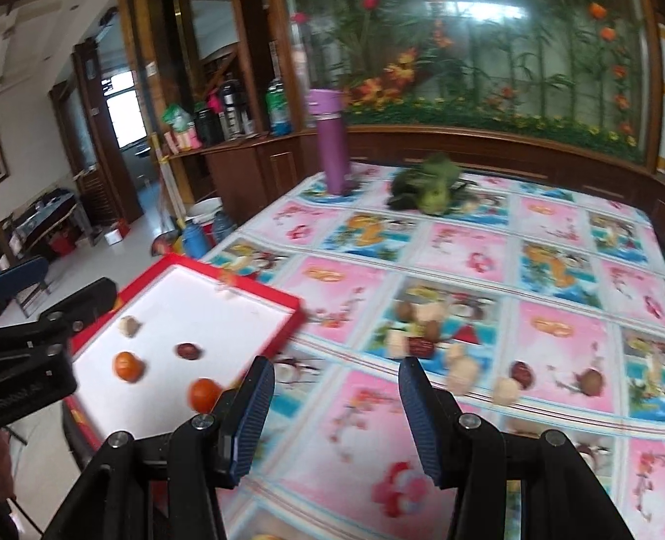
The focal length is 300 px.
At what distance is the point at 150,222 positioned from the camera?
2.887 meters

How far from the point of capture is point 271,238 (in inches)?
19.60

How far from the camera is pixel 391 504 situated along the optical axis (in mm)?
163

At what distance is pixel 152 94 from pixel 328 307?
220.5cm

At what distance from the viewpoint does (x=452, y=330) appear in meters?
0.288

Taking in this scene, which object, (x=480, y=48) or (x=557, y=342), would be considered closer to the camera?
(x=557, y=342)

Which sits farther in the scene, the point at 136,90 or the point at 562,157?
the point at 136,90

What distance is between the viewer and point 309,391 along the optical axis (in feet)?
0.846

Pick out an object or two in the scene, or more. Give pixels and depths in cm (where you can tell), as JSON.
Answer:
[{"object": "red date", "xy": [520, 373], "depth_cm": 21.7}, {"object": "brown round fruit", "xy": [592, 380]}, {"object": "floral tablecloth", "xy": [512, 257], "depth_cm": 36.7}, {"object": "red-rimmed white tray", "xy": [291, 301], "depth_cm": 32.9}]

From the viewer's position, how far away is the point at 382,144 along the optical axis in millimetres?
1306

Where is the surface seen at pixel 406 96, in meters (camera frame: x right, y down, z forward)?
(0.339, -0.809, 1.207)

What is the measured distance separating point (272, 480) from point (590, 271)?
0.462 meters

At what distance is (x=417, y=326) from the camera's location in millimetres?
302

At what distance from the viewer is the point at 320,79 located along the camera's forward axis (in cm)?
133.3

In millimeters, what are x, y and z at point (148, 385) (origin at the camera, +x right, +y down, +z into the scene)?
(-199, 122, 264)

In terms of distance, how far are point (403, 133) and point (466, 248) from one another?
1017mm

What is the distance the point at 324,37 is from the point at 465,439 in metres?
1.625

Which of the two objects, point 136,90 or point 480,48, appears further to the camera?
point 136,90
